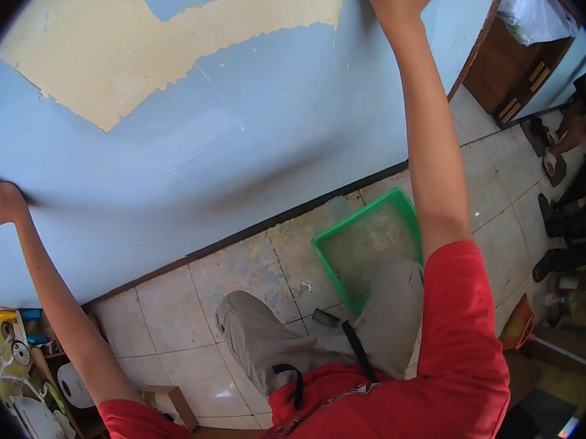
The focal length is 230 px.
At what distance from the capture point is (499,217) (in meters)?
0.776

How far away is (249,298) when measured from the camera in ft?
1.996

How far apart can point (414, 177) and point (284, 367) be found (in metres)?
0.512

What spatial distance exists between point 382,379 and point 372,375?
0.027 metres

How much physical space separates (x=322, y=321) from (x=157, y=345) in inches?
34.37

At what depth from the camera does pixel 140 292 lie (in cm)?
95.4

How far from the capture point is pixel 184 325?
874 millimetres

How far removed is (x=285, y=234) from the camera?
2.963 feet

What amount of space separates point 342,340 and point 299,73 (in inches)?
23.13

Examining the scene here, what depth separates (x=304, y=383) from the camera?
17.18 inches

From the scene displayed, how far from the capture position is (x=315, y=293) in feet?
2.716

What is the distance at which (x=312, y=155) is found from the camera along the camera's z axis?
1.637ft

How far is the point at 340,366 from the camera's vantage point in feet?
1.553

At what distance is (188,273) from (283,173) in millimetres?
693

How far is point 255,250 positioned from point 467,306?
81.2 centimetres

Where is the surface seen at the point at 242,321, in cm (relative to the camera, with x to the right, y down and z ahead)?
(-13.4, 26.8, 53.8)

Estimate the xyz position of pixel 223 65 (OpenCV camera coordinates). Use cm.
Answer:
(-8.0, -17.5, 20.3)

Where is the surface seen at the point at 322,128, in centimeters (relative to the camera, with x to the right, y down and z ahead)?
(5.6, -17.6, 40.9)
